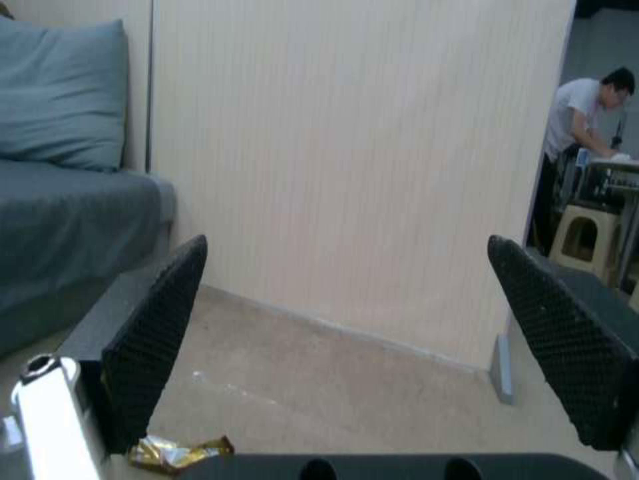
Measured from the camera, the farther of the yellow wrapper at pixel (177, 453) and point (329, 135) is point (329, 135).
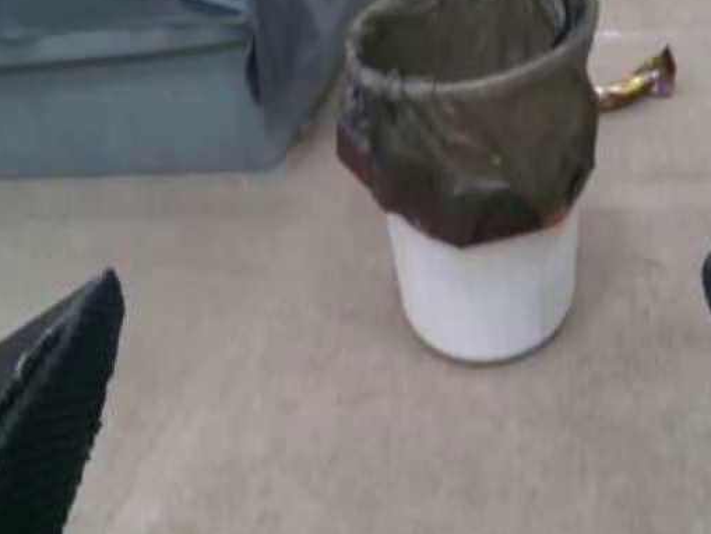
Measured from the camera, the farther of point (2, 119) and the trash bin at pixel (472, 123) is point (2, 119).
